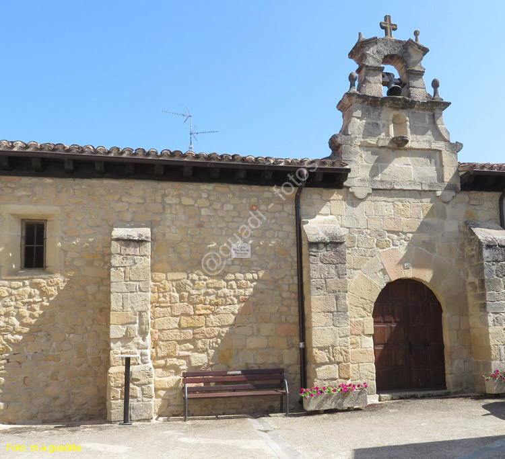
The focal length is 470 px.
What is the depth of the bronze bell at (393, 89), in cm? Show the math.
Opposite edges: (387, 90), (401, 90)
Actual size ≈ 28.7 cm
Size in the image = 401 - 387 = 14 px
Distance = focal length * actual size / size in the image = 470 * 28.7 / 14 = 963.5 cm
